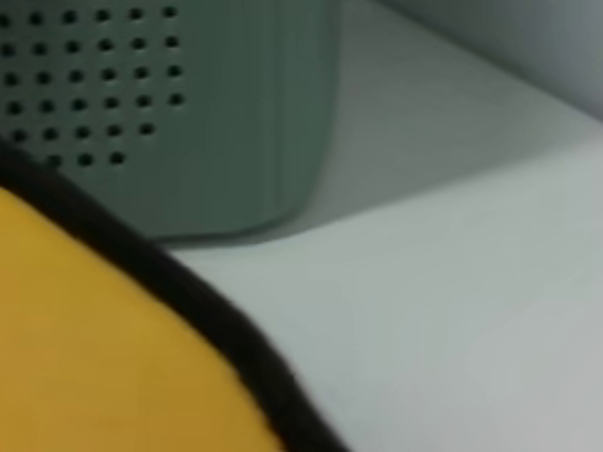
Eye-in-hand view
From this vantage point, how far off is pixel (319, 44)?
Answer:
approximately 453 mm
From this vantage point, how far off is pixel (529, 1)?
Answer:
approximately 565 mm
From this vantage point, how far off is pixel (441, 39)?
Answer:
approximately 613 mm
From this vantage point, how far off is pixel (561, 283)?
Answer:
approximately 441 mm
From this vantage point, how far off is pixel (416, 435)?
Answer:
approximately 376 mm
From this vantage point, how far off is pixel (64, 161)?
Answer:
approximately 440 mm
